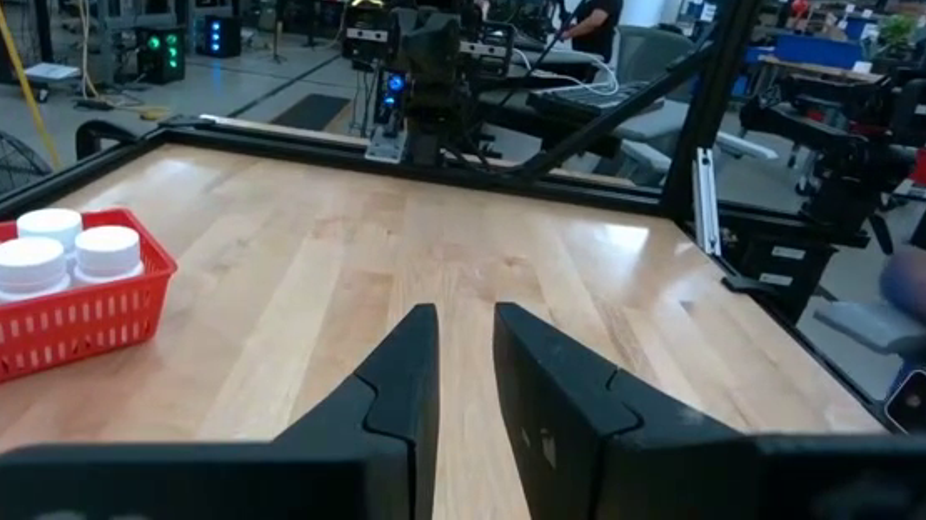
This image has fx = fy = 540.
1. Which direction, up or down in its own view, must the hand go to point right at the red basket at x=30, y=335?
down
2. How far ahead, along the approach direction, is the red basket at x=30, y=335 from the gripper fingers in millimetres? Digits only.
175
